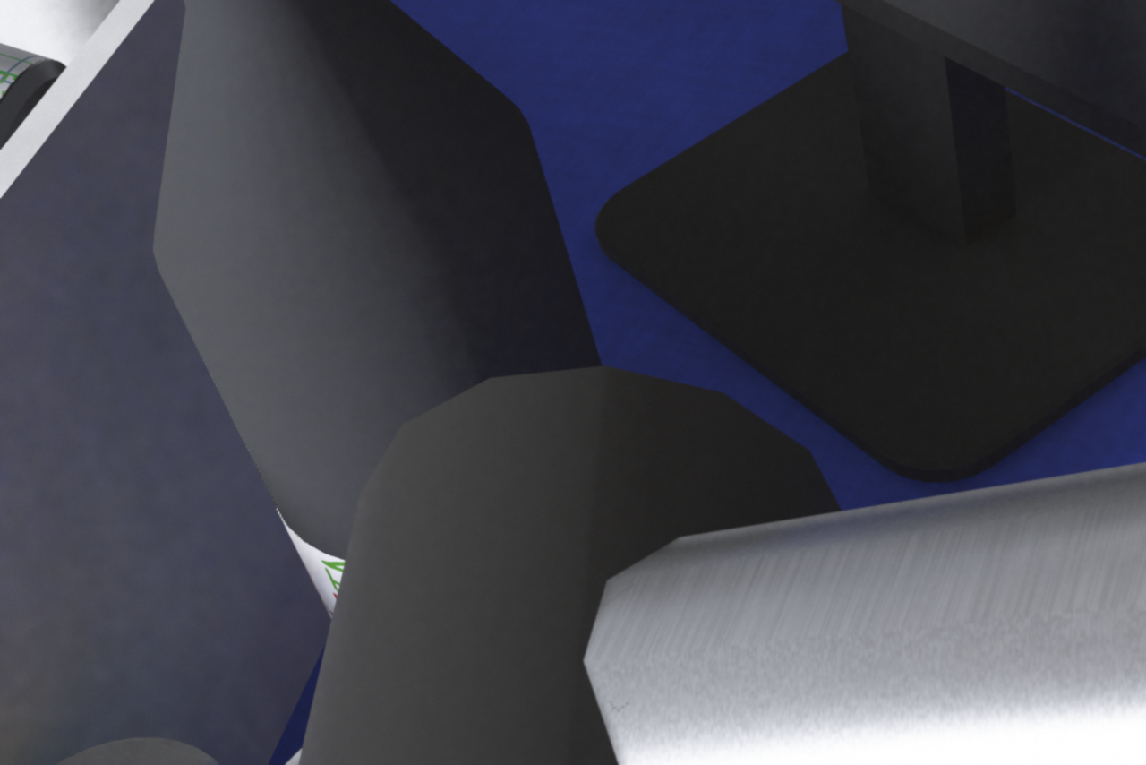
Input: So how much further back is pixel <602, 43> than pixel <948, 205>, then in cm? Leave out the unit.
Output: 18.4
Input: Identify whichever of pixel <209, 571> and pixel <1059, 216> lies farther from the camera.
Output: pixel <1059, 216>
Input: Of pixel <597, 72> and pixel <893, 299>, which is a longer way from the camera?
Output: pixel <597, 72>
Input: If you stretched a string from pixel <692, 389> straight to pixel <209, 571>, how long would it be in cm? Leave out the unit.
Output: 29.8
